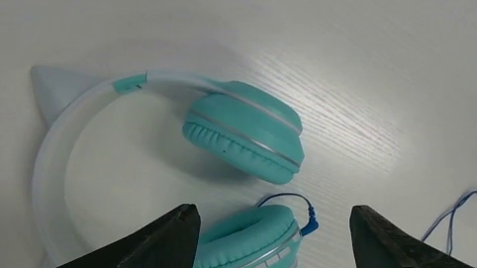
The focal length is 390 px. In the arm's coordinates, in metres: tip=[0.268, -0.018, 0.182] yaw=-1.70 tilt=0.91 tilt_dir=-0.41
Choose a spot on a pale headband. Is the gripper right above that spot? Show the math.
Pale headband: at (55, 149)
Spot straight below the gripper: (207, 183)
Offset right in the image ≈ -0.108 m
Offset up in the image ≈ 0.026 m
Image right, in the arm's axes = (cos(yaw), sin(yaw)) = (cos(-1.70), sin(-1.70)) = (-0.129, -0.992)
Image up, in the arm's axes = (-sin(yaw), cos(yaw)) = (0.992, -0.129)
Move = offset right × image right + offset up × image up = -0.108 × (-0.129, -0.992) + 0.026 × (0.992, -0.129) = (0.040, 0.104) m
Goal = tip + move = (0.268, -0.018) + (0.040, 0.104) = (0.308, 0.086) m
Length of the move = √(0.040² + 0.104²) = 0.111 m
Lined up (within 0.02 m)? 0.111 ≥ 0.02, so no
